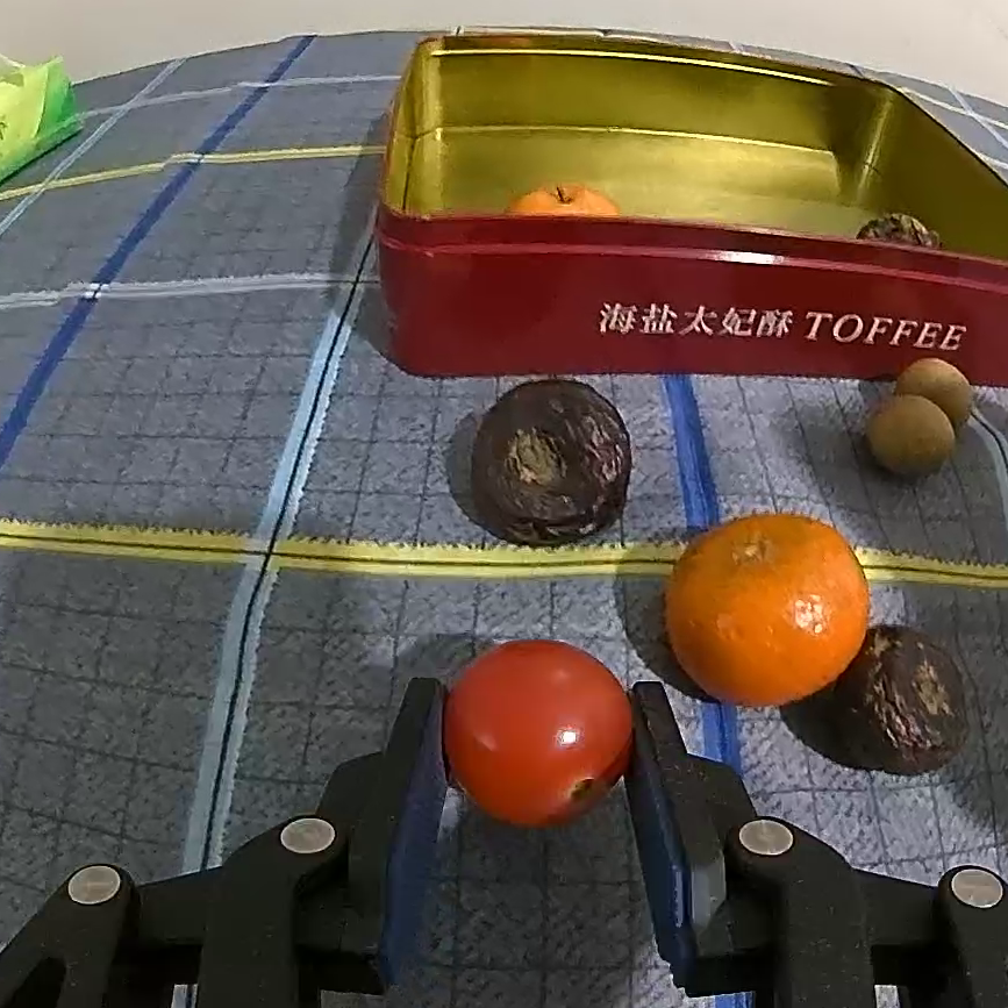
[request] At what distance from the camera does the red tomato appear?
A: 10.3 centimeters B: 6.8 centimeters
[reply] A
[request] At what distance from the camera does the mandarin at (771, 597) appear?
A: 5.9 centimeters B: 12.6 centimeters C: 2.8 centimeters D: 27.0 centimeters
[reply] B
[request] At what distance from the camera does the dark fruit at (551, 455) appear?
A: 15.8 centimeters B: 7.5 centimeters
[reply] A
